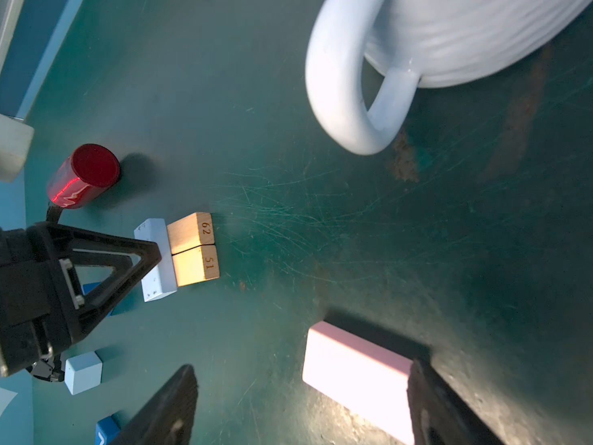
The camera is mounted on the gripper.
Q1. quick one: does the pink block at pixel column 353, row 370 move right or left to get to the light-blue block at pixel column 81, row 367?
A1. Left

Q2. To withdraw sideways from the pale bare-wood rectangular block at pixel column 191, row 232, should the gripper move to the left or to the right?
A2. Right

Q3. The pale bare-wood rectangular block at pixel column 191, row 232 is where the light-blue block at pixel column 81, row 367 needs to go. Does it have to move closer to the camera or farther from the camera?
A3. Closer

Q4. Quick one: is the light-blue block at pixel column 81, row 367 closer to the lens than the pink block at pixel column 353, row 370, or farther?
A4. Farther

